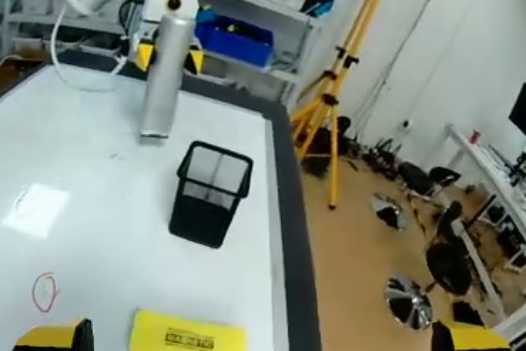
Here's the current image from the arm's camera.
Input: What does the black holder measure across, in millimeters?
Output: 70
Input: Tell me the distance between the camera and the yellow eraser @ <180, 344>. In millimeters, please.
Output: 245
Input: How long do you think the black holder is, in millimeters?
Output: 121
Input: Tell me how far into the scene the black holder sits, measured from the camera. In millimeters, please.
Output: 378
